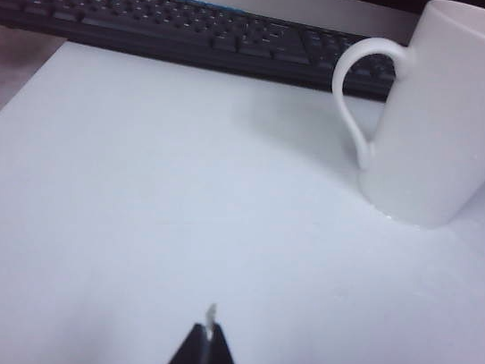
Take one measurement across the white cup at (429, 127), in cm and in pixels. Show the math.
True span ≈ 13.8 cm
Edge pixels: (429, 2), (429, 226)
Span in the image = 226 - 2 = 224 px
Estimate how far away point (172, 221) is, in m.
0.224
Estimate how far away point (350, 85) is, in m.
0.394
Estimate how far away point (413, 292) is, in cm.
22.3
